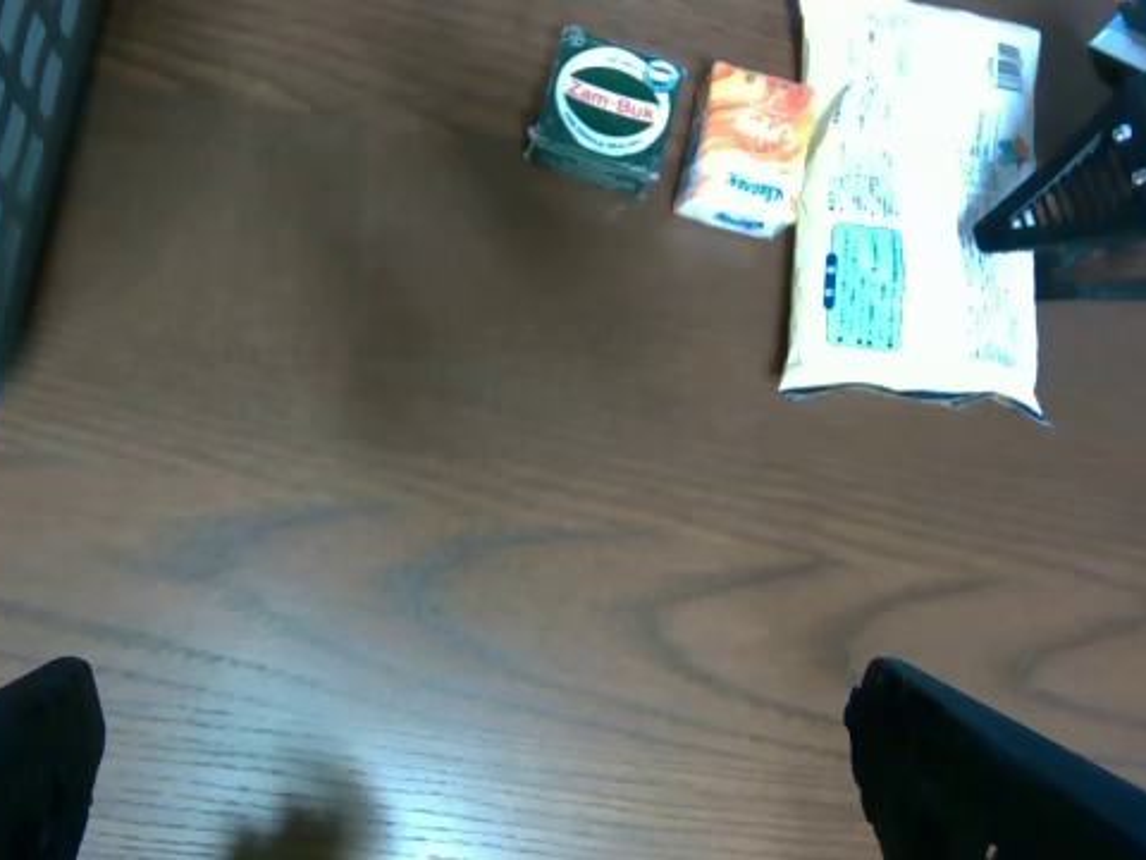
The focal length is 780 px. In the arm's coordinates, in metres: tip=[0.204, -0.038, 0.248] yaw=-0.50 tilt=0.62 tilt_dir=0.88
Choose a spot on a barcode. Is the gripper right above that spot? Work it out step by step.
Barcode: pixel (1006, 70)
Spot straight below the gripper: (388, 594)
Error right in the image ≈ 0.293 m
Error up in the image ≈ 0.255 m
Image right, in the arm's axes = (cos(yaw), sin(yaw)) = (cos(-0.50), sin(-0.50)) = (0.878, -0.479)
Image up, in the arm's axes = (-sin(yaw), cos(yaw)) = (0.479, 0.878)
Move = error right * image right + error up * image up = 0.293 * (0.878, -0.479) + 0.255 * (0.479, 0.878) = (0.379, 0.084) m
New position = tip + move = (0.204, -0.038) + (0.379, 0.084) = (0.583, 0.046) m
Length of the move = sqrt(0.379^2 + 0.084^2) = 0.388 m
Lined up (within 0.02 m)? 0.388 >= 0.02, so no
